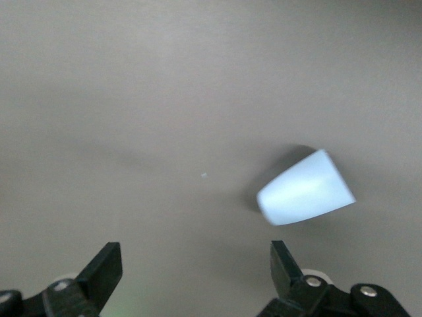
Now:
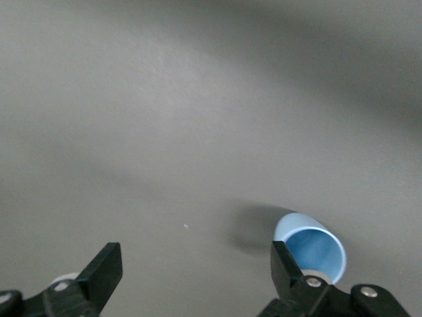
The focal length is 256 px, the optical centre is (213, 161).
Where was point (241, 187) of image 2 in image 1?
[258, 125]
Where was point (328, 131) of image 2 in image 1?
[354, 47]
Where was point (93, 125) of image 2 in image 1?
[86, 76]
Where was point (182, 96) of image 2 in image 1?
[180, 27]
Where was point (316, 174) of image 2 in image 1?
[341, 101]
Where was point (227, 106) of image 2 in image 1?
[234, 33]
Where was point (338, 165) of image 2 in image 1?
[366, 87]
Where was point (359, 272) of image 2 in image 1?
[388, 199]
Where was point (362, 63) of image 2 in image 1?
out of view
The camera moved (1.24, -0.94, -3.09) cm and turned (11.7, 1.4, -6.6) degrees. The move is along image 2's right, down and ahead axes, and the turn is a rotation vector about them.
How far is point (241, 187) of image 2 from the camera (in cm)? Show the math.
In image 1: (258, 125)
Lens distortion: small
Corrected for the turn = (258, 125) rotated by (-11.7, -1.4, 6.6) degrees = (252, 182)
Parallax in x = 252 − 241 = 11 px
Pixels from centre = 252 − 213 = 39 px
Depth = (focal length × move right − pixels from centre × move ahead) / parallax = (256 × 1.24 − 39 × (-3.09)) / 11 = (317.44 − (-120.51)) / 11 = 437.95 / 11 = 39.8 cm
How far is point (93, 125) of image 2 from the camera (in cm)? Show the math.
In image 1: (86, 76)
Lens distortion: small
Corrected for the turn = (86, 76) rotated by (-11.7, -1.4, 6.6) degrees = (92, 117)
Parallax in y = 117 − 125 = -8 px, too small to triangulate
Depth ≈ 43.1 cm
